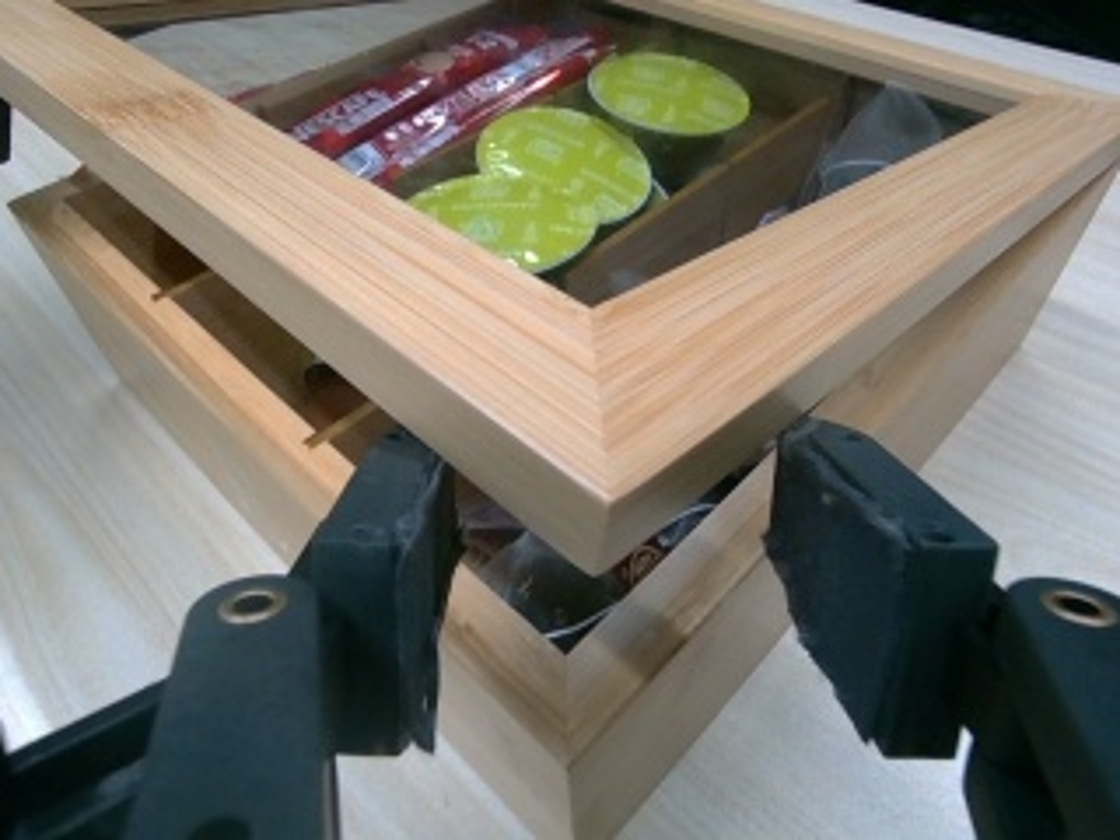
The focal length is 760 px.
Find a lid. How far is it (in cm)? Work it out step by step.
Position in the image: (551, 145)
Endpoints: (491, 122), (648, 191)
Size in pixels = √((648 - 491)² + (191 - 122)²) = 171 px
Actual size ≈ 5.3 cm
Depth = focal length × actual size / size in pixels = 760 × 5.3 / 171 = 23.6 cm
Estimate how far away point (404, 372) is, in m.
0.087
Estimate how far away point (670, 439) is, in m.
0.078
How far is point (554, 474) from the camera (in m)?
0.075
